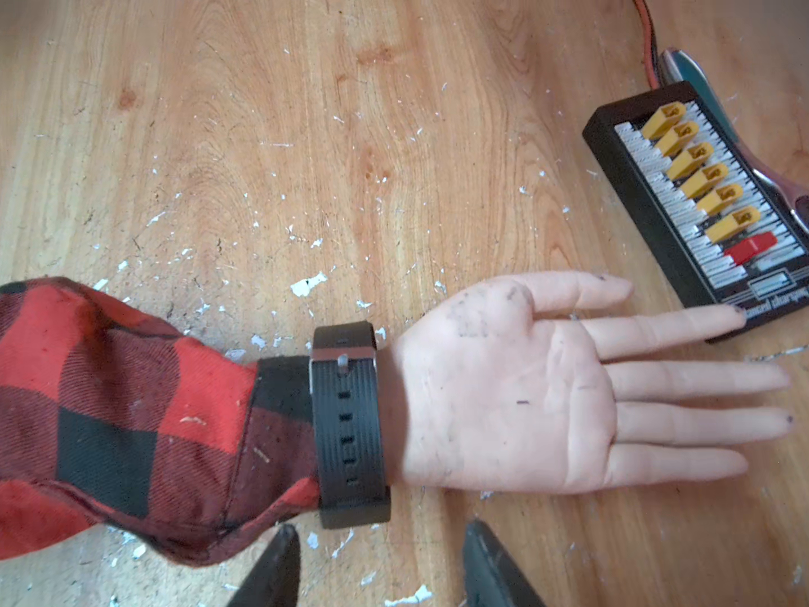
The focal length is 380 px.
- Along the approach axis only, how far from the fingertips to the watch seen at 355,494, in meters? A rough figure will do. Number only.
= 0.03
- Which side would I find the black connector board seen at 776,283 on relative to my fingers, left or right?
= right
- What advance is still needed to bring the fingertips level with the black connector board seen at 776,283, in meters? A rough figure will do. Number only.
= 0.13
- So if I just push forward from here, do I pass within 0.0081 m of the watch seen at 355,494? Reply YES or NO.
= NO
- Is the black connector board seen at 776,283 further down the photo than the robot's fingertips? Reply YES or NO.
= NO
